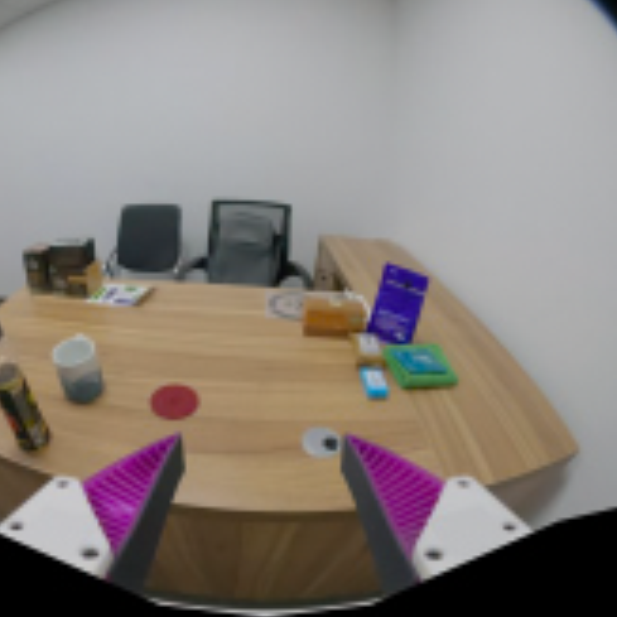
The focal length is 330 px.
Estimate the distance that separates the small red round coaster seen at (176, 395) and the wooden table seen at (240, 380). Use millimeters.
Around 133 mm, point to point.

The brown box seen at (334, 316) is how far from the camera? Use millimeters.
813 mm, roughly.

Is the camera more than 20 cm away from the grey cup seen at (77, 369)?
yep

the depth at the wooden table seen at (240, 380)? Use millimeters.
Around 635 mm.

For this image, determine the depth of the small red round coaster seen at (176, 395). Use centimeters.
Around 55.8 cm.

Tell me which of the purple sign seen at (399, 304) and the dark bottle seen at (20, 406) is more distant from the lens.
The purple sign is further away.

